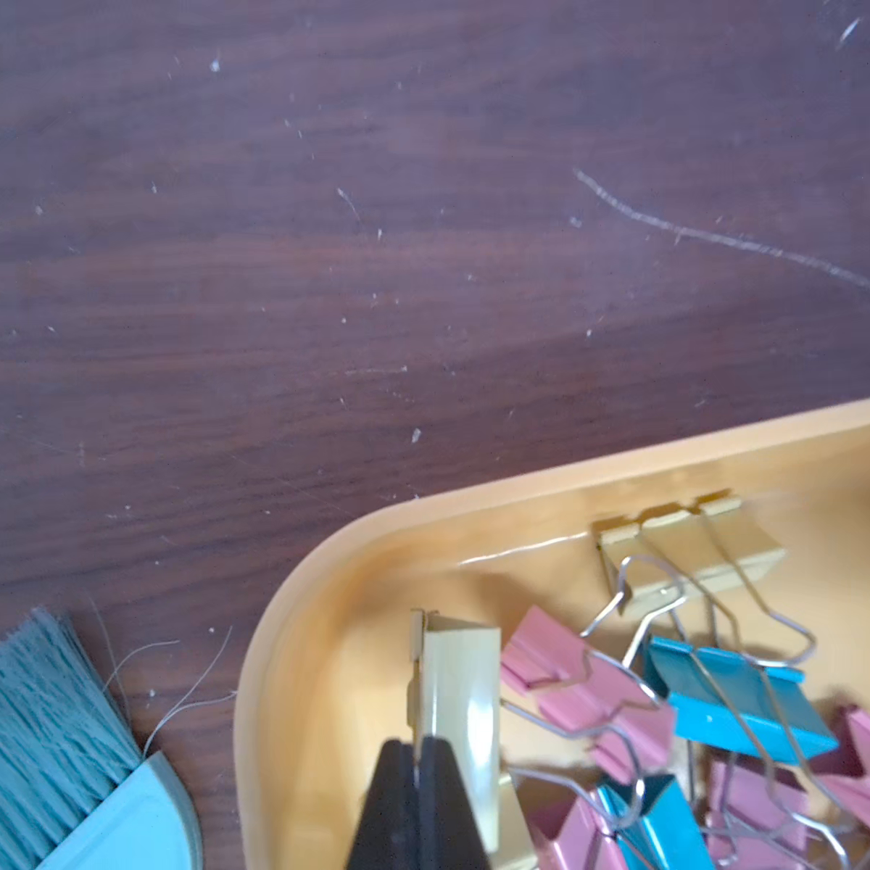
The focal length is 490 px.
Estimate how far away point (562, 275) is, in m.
0.192
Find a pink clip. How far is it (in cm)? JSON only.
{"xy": [586, 696], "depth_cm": 15.6}
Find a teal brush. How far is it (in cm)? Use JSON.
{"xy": [21, 784], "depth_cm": 17.0}
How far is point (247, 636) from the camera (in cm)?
17.7
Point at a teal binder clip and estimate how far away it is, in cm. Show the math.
Location: (678, 663)
Endpoints: (730, 750), (751, 663)
Size in pixels = √((751 - 730)² + (750 - 663)²) = 89 px
True size ≈ 2.8 cm
Depth = focal length · true size / size in pixels = 490 · 2.8 / 89 = 15.4 cm
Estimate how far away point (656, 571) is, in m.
0.169
